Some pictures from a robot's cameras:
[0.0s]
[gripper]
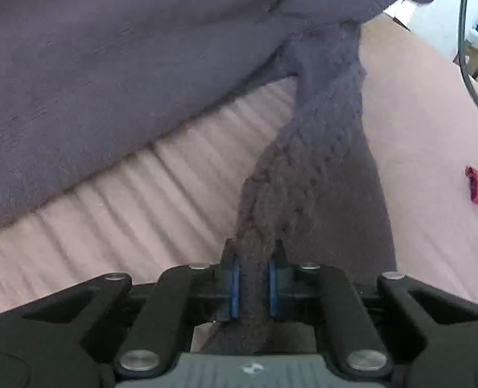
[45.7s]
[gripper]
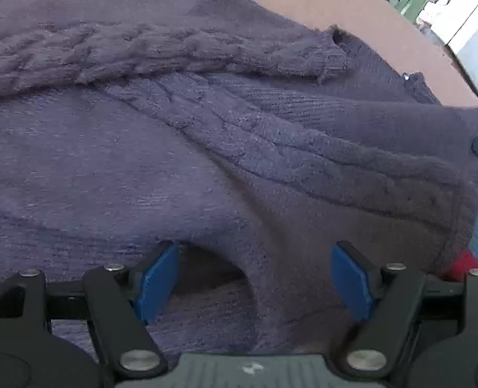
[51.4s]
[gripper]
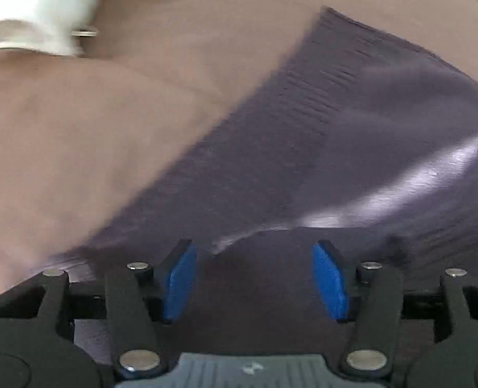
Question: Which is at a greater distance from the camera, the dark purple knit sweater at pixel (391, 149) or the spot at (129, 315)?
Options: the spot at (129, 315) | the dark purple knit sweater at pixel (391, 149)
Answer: the dark purple knit sweater at pixel (391, 149)

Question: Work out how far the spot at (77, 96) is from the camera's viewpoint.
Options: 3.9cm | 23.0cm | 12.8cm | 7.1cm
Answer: 23.0cm

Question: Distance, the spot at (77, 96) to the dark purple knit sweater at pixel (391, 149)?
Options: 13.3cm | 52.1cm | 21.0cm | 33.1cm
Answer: 21.0cm

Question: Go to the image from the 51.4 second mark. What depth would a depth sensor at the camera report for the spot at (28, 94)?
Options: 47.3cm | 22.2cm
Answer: 22.2cm

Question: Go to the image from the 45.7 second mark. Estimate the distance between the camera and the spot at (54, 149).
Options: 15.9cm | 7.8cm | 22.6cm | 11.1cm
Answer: 15.9cm

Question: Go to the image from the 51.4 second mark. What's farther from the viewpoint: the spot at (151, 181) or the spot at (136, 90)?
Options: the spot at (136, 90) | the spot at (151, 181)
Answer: the spot at (136, 90)

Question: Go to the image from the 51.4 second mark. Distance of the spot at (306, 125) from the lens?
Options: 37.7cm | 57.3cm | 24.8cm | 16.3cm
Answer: 24.8cm

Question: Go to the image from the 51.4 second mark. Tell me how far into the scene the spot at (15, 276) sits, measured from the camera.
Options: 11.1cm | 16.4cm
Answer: 16.4cm

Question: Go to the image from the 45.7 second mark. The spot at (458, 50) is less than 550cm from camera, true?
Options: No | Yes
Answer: Yes

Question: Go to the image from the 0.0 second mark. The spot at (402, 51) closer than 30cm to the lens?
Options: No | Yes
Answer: No

